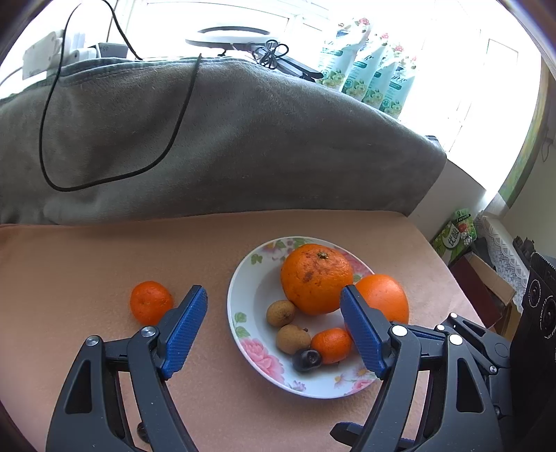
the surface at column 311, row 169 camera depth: 0.260 m
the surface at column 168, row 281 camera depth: 0.194 m
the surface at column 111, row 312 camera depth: 0.150 m
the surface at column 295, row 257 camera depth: 0.197 m
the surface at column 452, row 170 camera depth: 0.392 m
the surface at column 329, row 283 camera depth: 0.178 m
